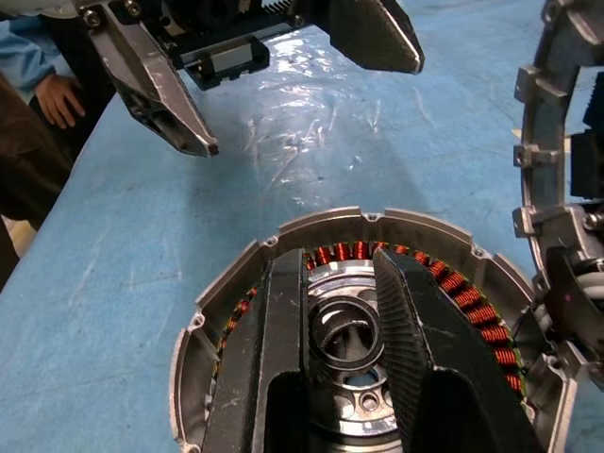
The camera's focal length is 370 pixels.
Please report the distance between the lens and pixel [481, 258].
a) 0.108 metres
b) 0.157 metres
a)
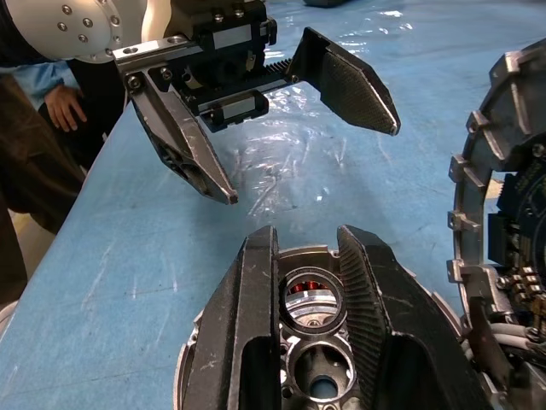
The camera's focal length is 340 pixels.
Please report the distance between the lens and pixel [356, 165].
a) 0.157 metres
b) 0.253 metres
b)
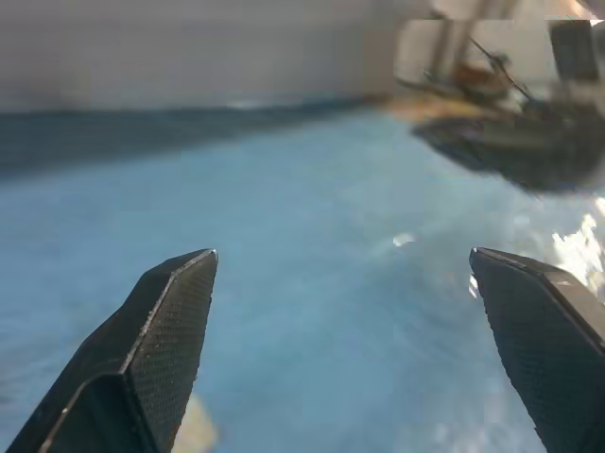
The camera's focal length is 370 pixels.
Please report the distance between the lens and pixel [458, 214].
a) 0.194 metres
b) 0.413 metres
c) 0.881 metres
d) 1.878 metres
b)
